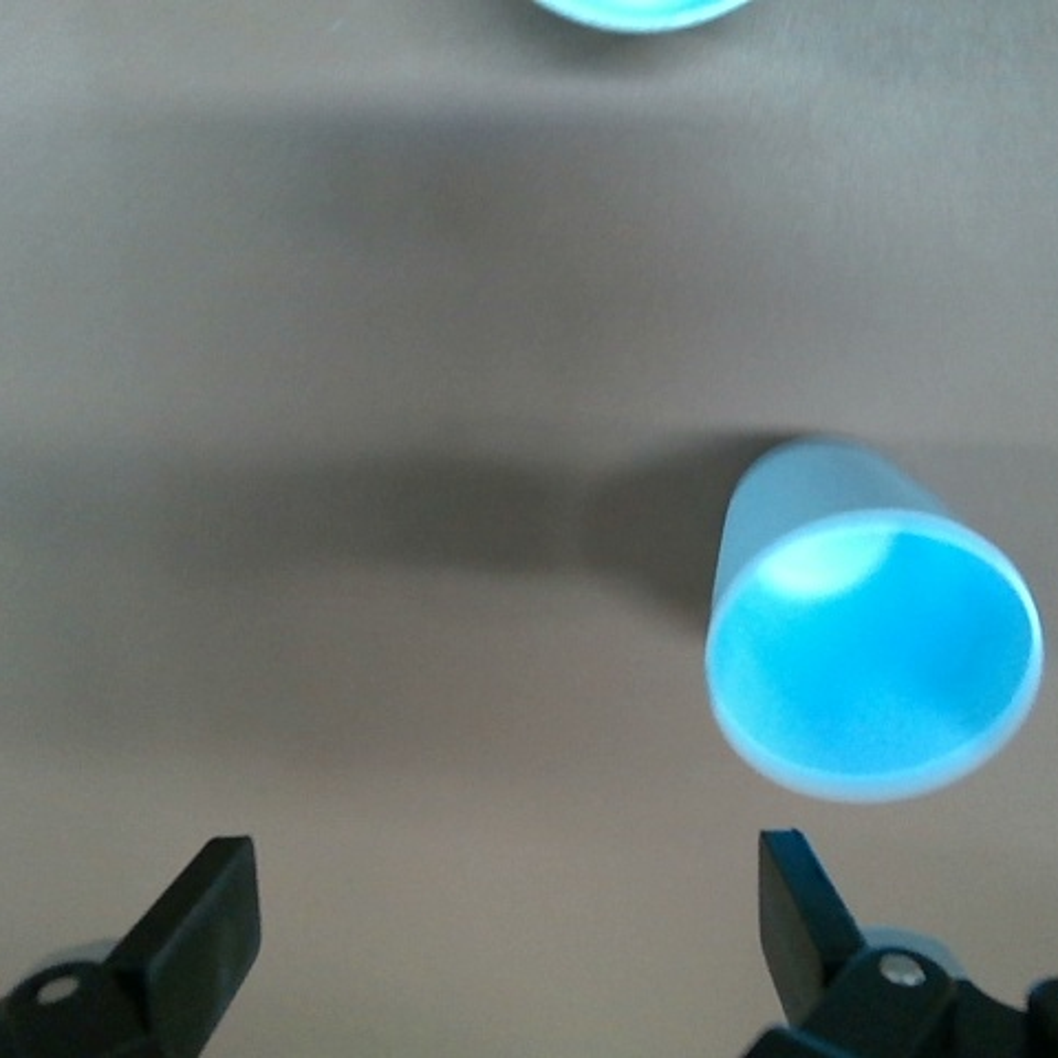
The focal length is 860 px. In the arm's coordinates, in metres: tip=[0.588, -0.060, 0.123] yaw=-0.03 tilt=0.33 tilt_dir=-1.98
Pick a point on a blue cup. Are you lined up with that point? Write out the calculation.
Blue cup: at (873, 651)
Where the gripper would land: (580, 545)
Gap right in the image: about 0.093 m
Gap up in the image: about -0.019 m
Image right, in the arm's axes = (cos(yaw), sin(yaw)) = (cos(-0.03), sin(-0.03)) = (1.000, -0.030)
Image up, in the arm's axes = (-sin(yaw), cos(yaw)) = (0.030, 1.000)
Move = gap right * image right + gap up * image up = 0.093 * (1.000, -0.030) + (-0.019) * (0.030, 1.000) = (0.092, -0.022) m
New position = tip + move = (0.588, -0.060) + (0.092, -0.022) = (0.680, -0.082) m
Length of the move = sqrt(0.092^2 + (-0.022)^2) = 0.095 m
Lined up (within 0.02 m)? 0.095 >= 0.02, so no
